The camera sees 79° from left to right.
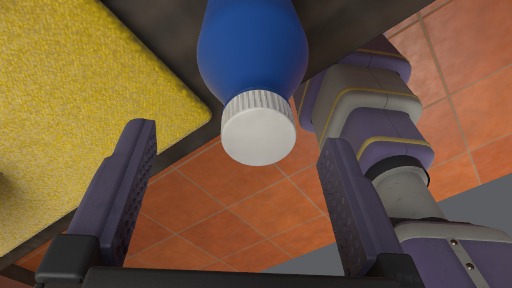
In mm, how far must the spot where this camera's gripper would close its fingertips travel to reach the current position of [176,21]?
287

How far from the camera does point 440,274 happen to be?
38.5 centimetres

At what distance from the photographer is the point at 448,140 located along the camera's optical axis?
165.5 centimetres

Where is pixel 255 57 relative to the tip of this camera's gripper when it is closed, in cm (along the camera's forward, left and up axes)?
(3.6, -0.6, 4.6)

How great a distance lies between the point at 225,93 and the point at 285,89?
0.033 m

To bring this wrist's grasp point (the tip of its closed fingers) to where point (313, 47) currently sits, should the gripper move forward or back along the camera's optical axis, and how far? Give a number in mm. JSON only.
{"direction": "forward", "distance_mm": 261}

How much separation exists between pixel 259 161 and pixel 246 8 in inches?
3.63

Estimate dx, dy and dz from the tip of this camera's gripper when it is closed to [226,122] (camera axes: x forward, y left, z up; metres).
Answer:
(0.010, 0.007, 0.010)

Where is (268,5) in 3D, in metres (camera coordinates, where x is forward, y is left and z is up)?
(0.185, -0.007, 0.083)

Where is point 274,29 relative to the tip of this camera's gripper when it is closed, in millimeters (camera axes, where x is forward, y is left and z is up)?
(48, -17, 65)

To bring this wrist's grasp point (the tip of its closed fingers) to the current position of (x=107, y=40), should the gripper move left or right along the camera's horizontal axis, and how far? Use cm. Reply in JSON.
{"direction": "left", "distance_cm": 16.1}

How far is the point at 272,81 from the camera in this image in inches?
6.39

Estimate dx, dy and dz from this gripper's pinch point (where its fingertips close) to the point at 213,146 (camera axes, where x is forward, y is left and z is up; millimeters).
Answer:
(1484, 215, -13)

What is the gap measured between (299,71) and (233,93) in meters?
0.052

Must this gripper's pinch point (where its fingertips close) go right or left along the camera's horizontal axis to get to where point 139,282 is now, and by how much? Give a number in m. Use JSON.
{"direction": "left", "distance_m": 0.018}

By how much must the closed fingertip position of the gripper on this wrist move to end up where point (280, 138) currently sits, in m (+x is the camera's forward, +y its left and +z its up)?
(0.016, -0.018, 0.002)

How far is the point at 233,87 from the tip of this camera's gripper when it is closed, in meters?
0.045

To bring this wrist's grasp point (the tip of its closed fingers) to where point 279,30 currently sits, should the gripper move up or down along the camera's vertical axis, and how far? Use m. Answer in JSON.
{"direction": "up", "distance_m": 0.065}

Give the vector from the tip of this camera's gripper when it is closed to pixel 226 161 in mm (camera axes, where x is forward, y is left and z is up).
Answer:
(1559, 154, -95)

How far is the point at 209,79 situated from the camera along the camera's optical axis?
19.1cm
